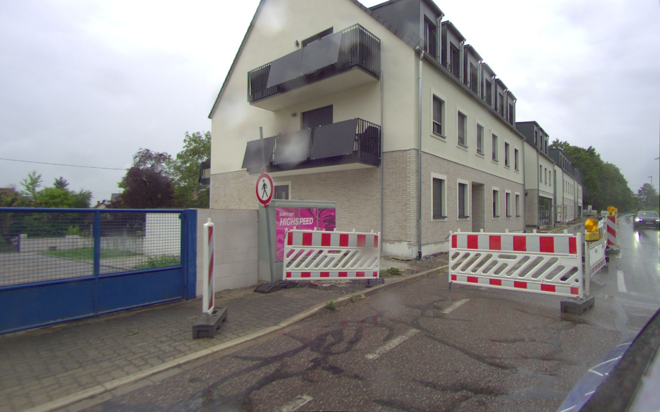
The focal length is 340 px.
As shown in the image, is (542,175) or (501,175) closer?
(501,175)

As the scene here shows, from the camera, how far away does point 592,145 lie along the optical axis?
250 ft

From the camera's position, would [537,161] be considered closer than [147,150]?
Yes

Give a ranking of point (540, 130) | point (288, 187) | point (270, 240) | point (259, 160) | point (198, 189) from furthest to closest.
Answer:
point (198, 189) > point (540, 130) > point (288, 187) > point (259, 160) > point (270, 240)

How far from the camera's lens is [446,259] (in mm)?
10726

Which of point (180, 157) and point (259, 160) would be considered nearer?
point (259, 160)

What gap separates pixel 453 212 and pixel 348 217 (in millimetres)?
4133

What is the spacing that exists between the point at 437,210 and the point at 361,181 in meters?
2.92

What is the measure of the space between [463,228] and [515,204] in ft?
29.6

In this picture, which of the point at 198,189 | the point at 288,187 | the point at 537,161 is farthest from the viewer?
the point at 198,189

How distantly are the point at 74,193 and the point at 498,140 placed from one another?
51254 millimetres

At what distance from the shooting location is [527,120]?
28.8 m

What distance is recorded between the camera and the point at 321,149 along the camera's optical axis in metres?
11.2

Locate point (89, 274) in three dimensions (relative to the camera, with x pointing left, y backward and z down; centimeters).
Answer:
(688, -994, 204)

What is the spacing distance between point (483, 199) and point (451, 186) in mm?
4460

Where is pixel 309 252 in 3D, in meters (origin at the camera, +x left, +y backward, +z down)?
(0.35, -7.30, 1.04)

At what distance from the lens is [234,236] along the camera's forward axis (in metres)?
6.59

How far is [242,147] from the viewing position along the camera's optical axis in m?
16.9

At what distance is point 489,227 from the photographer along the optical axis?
16613mm

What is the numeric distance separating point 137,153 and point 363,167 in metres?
35.6

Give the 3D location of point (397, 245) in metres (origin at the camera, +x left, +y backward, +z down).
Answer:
(-2.32, -11.09, 1.35)

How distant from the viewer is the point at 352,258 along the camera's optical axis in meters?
10.4

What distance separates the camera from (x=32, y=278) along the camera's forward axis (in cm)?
962
